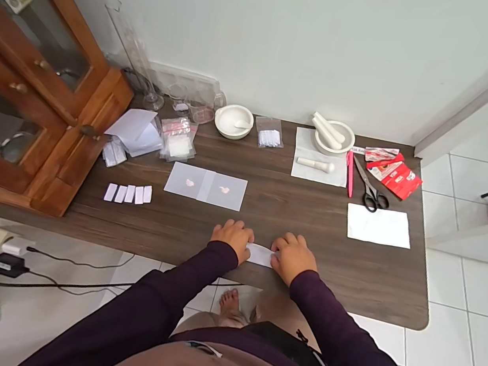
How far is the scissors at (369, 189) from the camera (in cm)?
60.9
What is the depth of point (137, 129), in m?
0.576
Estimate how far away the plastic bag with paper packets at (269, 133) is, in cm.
66.6
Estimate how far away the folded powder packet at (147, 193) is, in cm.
58.7
